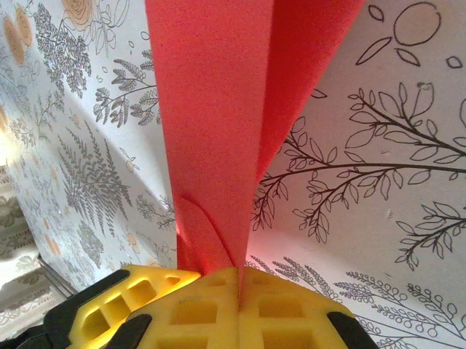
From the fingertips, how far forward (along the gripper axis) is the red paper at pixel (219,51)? about 3.3 centimetres
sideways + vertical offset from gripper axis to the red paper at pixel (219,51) left by 0.6 centimetres, then up by 6.9 centimetres
